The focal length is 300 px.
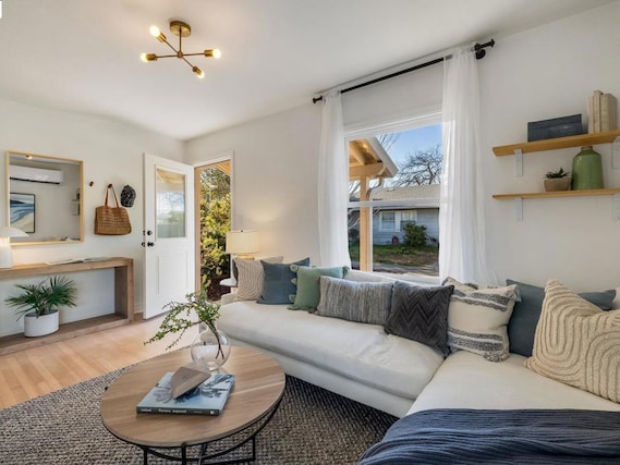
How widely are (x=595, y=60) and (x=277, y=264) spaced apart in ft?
8.46

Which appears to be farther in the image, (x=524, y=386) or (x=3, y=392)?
(x=3, y=392)

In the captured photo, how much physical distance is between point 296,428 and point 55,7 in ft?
9.36

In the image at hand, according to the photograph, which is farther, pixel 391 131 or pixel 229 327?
pixel 391 131

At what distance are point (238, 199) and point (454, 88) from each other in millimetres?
2657

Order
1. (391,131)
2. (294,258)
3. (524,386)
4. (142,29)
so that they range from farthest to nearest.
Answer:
1. (294,258)
2. (391,131)
3. (142,29)
4. (524,386)

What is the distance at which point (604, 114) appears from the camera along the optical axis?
1841mm

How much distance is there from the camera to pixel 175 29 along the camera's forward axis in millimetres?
1963

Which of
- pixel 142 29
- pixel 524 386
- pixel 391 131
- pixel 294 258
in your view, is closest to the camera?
pixel 524 386

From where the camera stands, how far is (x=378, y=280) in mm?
2445

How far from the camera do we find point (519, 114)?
2.20 meters

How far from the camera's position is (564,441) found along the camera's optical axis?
93 centimetres

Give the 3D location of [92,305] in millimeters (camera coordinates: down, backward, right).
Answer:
(886, -3541, -2646)

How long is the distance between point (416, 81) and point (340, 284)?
1816mm

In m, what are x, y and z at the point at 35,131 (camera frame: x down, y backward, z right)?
(-1.08, -3.09, -2.94)

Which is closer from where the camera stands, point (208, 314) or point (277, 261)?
point (208, 314)

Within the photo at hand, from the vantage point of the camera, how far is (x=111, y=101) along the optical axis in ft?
10.1

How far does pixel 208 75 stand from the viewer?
2.63 meters

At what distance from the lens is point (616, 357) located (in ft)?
4.16

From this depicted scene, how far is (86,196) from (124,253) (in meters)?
0.82

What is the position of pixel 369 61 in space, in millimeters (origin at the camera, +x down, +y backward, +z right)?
(-1404, -2519, 485)

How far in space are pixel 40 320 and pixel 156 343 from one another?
1.21 metres

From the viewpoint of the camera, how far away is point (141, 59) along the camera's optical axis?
2320mm
